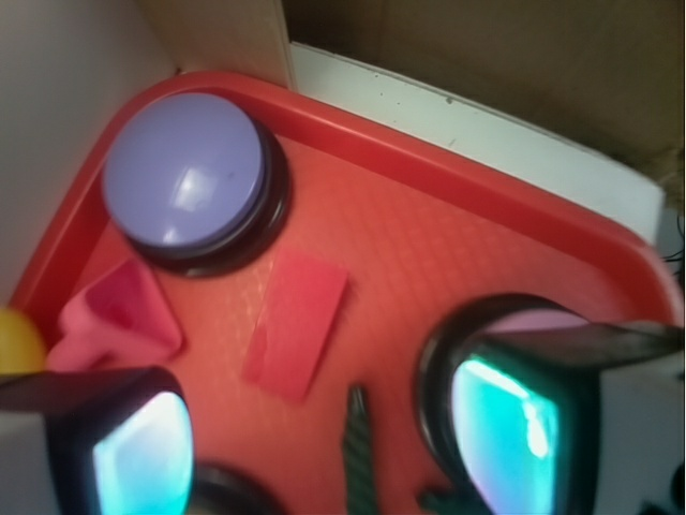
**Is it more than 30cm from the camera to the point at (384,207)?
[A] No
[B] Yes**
[A]

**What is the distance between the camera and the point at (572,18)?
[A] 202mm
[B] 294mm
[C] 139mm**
[C]

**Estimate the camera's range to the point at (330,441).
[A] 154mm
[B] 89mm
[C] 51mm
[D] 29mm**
[A]

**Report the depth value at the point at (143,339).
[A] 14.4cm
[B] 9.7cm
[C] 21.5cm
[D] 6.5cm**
[A]

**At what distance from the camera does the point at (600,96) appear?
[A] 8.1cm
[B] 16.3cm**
[B]

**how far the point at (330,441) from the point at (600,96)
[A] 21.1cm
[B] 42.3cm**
[A]

